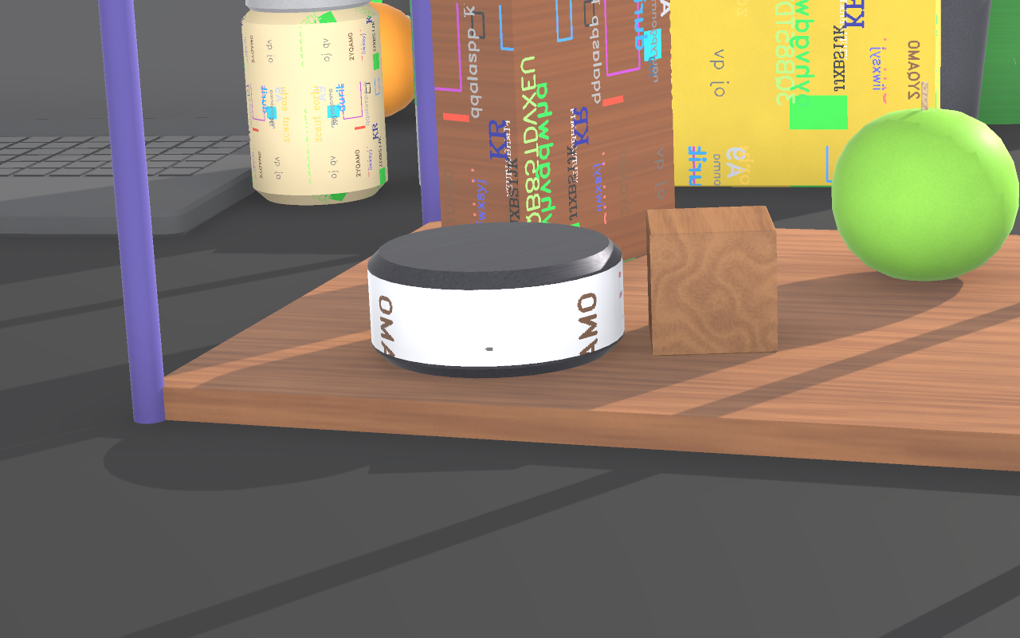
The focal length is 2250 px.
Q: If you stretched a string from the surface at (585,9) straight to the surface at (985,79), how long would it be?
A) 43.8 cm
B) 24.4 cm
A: A) 43.8 cm
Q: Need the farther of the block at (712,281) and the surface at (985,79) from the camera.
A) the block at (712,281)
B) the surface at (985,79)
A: B) the surface at (985,79)
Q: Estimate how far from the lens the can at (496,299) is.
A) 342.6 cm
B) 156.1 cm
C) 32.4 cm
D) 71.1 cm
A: D) 71.1 cm
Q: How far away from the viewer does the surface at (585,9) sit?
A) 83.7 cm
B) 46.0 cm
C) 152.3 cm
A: A) 83.7 cm
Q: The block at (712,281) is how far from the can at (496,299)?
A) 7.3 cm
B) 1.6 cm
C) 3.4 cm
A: A) 7.3 cm
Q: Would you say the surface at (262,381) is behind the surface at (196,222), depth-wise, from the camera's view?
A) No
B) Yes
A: A) No
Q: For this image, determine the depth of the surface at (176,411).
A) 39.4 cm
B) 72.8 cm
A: B) 72.8 cm
